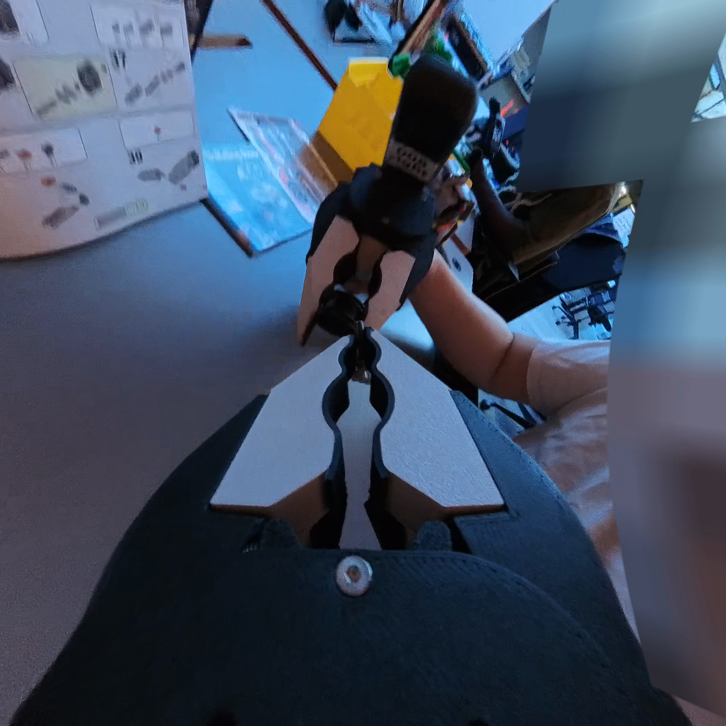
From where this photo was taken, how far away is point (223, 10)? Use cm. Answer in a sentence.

Point (223, 10) appears at a camera distance of 45.2cm.

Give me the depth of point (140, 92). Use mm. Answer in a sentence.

The estimated depth of point (140, 92) from the camera is 205mm.

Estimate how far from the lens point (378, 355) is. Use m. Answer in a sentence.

The z-distance from the camera to point (378, 355) is 0.115m.

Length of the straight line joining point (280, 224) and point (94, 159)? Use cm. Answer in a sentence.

A string stretched from point (280, 224) to point (94, 159) would measure 18.1cm.

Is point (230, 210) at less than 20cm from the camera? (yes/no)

No.

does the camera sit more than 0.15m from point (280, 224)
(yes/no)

Yes.

